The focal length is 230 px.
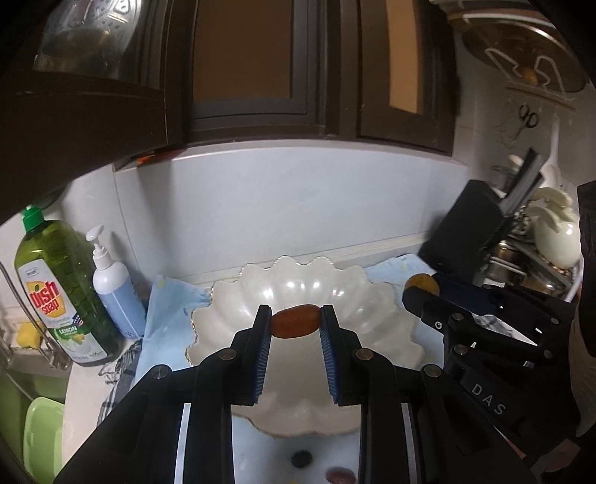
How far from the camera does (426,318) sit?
11.6cm

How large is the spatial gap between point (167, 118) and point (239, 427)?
0.371 metres

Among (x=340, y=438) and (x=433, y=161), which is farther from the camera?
(x=433, y=161)

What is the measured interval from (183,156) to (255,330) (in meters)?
0.261

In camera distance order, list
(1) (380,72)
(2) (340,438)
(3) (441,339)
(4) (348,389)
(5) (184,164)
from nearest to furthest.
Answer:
(4) (348,389), (2) (340,438), (5) (184,164), (3) (441,339), (1) (380,72)

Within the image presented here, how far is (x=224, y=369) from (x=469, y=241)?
18.08 inches

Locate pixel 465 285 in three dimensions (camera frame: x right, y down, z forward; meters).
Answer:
(0.118, 0.022, 0.127)

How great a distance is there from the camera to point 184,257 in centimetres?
32.5

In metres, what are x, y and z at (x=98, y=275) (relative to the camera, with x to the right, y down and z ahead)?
(-0.261, 0.029, 0.219)

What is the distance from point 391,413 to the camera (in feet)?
0.160

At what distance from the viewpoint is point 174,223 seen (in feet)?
0.964

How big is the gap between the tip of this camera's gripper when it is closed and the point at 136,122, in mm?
214

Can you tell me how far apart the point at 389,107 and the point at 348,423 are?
0.531 meters

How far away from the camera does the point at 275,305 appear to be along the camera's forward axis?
1.165 ft

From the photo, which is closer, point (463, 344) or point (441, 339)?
point (463, 344)

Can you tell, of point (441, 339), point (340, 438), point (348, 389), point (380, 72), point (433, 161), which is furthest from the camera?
point (433, 161)

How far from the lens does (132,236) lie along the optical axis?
275 millimetres

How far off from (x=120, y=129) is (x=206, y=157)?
0.147 m

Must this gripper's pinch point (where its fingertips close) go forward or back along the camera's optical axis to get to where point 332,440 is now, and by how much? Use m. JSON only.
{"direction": "forward", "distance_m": 0.055}

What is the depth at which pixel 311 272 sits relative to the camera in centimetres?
37.4

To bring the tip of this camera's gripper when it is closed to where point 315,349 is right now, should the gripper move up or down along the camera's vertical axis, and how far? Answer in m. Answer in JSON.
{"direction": "down", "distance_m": 0.096}

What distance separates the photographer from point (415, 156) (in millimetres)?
386

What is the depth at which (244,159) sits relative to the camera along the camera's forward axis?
28.8cm

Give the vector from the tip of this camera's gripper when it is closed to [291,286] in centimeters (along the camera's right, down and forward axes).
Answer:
(-0.7, 1.8, 23.7)

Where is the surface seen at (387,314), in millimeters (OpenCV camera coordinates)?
(131, 86, 299)

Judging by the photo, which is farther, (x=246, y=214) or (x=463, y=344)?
(x=246, y=214)

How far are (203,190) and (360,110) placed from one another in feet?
1.067
